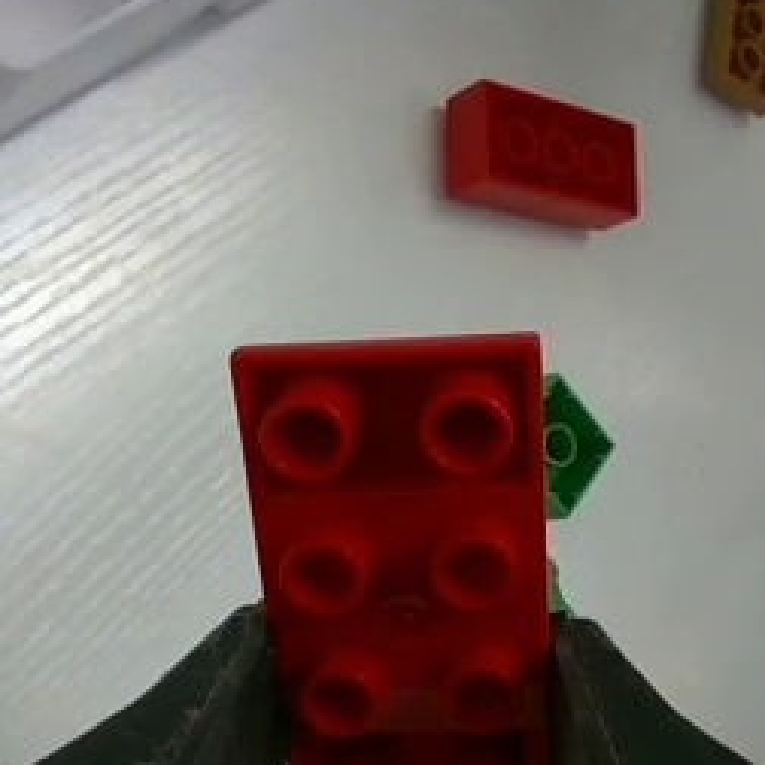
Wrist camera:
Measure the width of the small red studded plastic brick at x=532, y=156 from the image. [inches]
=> 1.4 inches
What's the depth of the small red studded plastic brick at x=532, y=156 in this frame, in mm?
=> 364 millimetres
